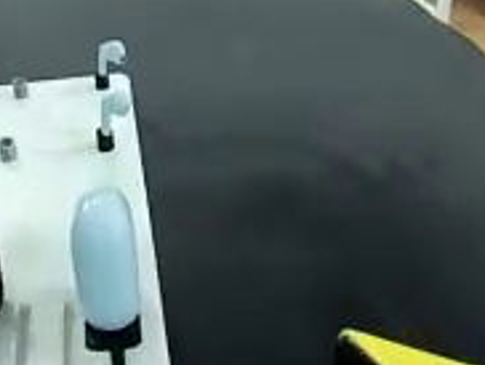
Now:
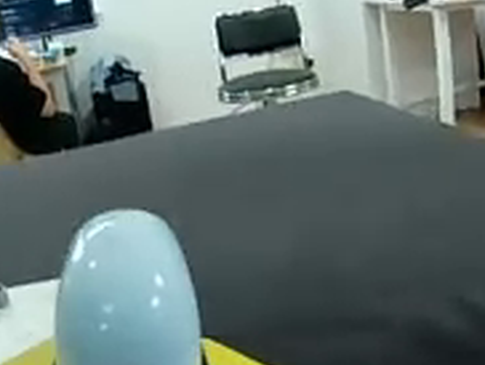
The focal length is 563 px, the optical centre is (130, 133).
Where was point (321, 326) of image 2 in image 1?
[272, 145]
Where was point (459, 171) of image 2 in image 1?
[422, 59]
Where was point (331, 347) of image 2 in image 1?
[281, 161]
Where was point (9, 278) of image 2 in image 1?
[29, 74]
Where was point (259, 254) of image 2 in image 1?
[235, 81]
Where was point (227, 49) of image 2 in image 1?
out of view
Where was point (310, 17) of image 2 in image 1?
out of view
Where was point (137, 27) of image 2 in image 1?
out of view
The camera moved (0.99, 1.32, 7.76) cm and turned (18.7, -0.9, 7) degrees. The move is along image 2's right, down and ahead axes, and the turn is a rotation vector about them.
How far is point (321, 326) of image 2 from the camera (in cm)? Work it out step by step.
In image 1: (272, 145)
Lens distortion: too large to triangulate
Depth ≈ 25.5 cm
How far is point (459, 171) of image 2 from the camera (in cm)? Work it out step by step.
In image 1: (422, 59)
Lens distortion: too large to triangulate
Depth ≈ 38.0 cm
